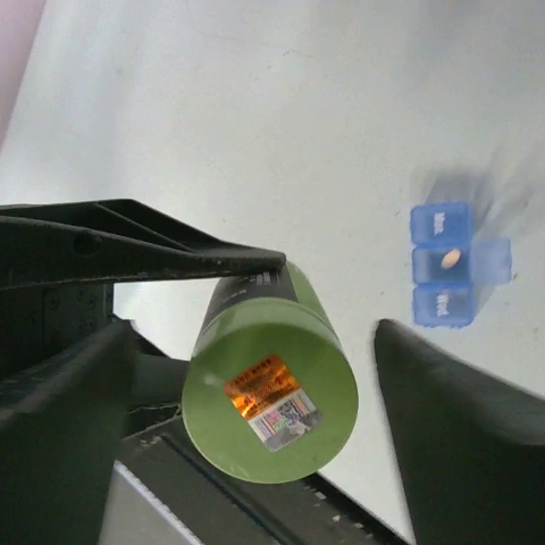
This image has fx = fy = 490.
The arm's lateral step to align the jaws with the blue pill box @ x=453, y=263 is 13.5 cm to the right.
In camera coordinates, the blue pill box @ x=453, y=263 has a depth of 33.4 cm.
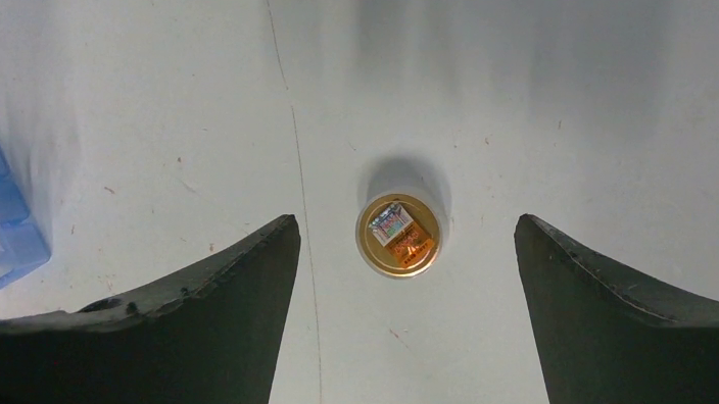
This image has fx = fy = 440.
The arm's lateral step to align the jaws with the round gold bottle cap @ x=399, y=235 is 0.3 cm to the left.
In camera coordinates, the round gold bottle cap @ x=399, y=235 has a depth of 18.9 cm.
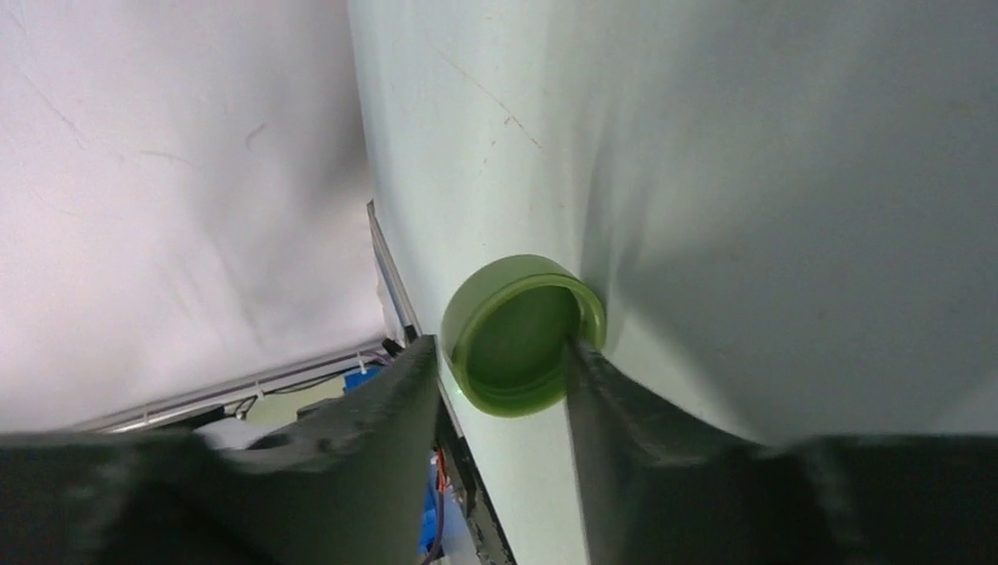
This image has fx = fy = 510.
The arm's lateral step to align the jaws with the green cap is 0.7 cm to the right.
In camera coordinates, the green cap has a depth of 15.4 cm.
